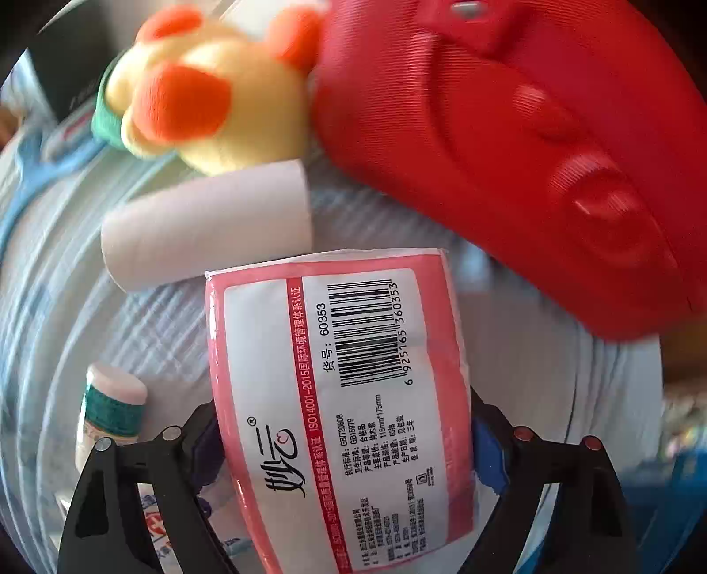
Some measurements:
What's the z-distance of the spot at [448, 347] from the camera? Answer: approx. 89 millimeters
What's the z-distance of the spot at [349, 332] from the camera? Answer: approx. 86 millimeters
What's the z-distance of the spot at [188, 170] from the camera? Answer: approx. 152 millimeters
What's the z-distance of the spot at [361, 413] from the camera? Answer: approx. 81 millimeters
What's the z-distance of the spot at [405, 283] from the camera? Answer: approx. 92 millimeters
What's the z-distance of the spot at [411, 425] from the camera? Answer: approx. 82 millimeters
